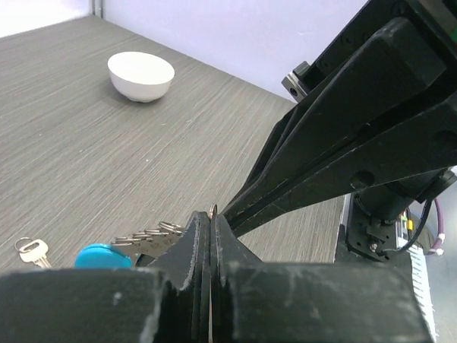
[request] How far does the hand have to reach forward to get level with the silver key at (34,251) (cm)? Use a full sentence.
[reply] The approach depth from the fingertips to the silver key at (34,251) is about 5.8 centimetres.
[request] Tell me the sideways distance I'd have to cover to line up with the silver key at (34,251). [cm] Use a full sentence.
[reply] Measured sideways from the fingers, the position of the silver key at (34,251) is 17.9 centimetres to the left.
